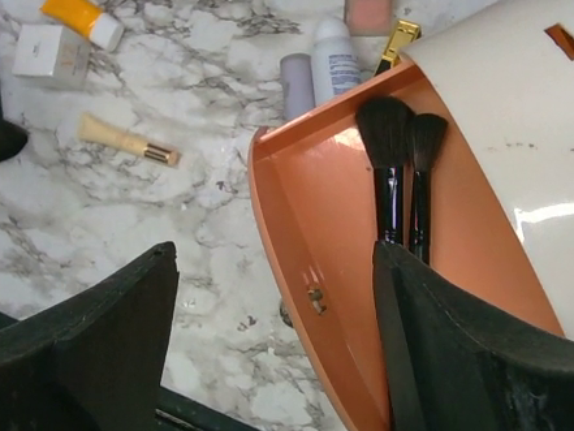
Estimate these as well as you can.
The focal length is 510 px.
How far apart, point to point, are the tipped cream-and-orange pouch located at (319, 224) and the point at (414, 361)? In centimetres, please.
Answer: 20.2cm
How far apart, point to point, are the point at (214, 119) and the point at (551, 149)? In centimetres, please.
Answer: 37.5cm
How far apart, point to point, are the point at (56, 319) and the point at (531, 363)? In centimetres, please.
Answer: 7.7cm
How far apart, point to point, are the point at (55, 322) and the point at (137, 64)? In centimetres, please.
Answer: 50.9cm
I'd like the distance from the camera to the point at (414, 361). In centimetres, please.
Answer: 10.4cm
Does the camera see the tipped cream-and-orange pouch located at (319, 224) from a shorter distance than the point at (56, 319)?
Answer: no
